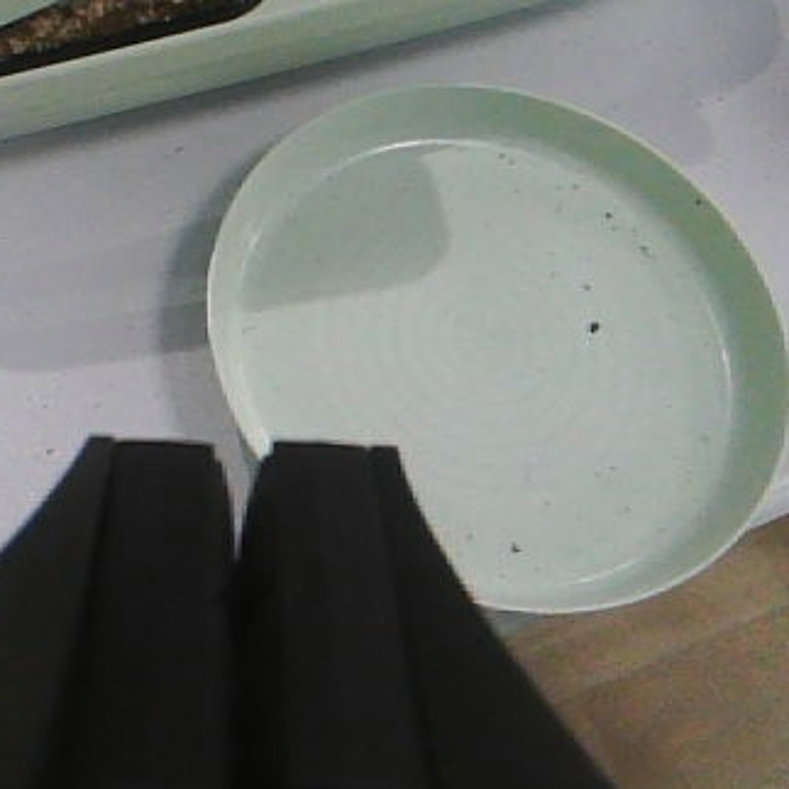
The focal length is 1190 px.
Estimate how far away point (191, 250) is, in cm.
39.7
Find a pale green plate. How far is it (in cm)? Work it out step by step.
Location: (462, 274)
Endpoints: (254, 168), (757, 502)
Apparent span = √((757 - 254)² + (502 - 168)²) = 604 px
Actual span ≈ 18.2 cm
Distance = focal length × actual span / apparent span = 1190 × 18.2 / 604 = 35.9 cm
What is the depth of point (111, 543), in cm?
9.6
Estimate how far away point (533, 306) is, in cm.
39.3
